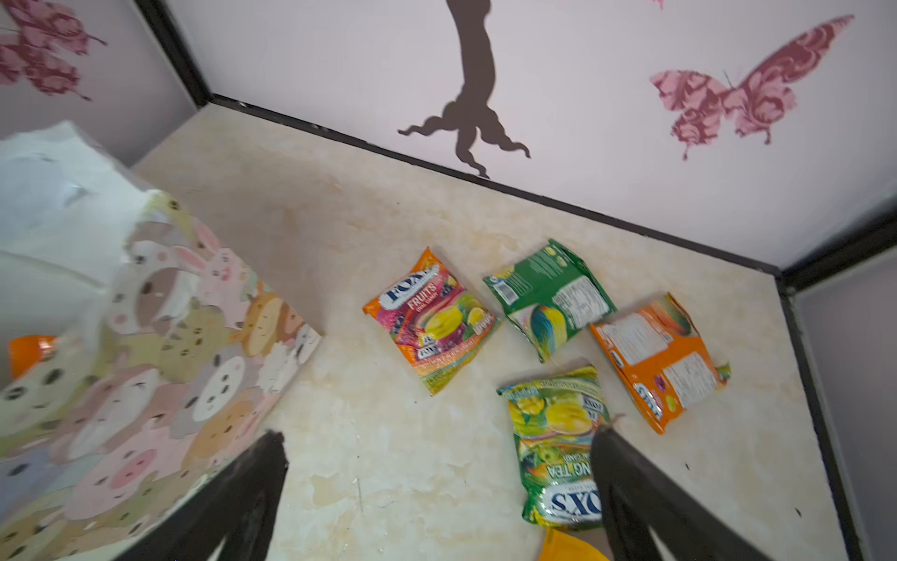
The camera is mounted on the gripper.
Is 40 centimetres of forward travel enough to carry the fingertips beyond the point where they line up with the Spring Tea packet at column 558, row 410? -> yep
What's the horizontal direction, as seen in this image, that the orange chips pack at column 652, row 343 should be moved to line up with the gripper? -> left
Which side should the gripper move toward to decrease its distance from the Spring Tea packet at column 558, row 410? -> right
